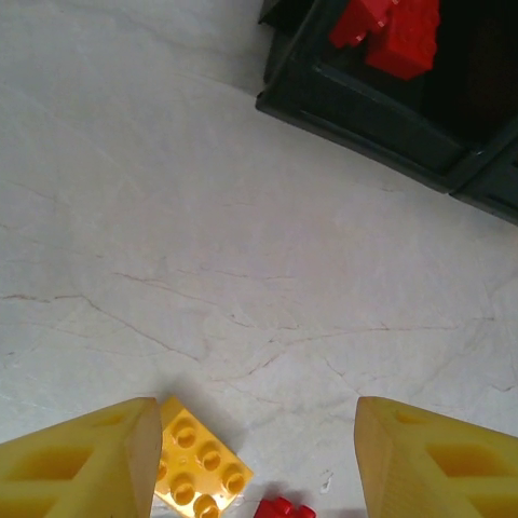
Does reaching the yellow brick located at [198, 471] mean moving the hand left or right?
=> left
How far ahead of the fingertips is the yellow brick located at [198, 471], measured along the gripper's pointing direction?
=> 5.1 centimetres
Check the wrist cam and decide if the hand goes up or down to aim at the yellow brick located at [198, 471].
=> down
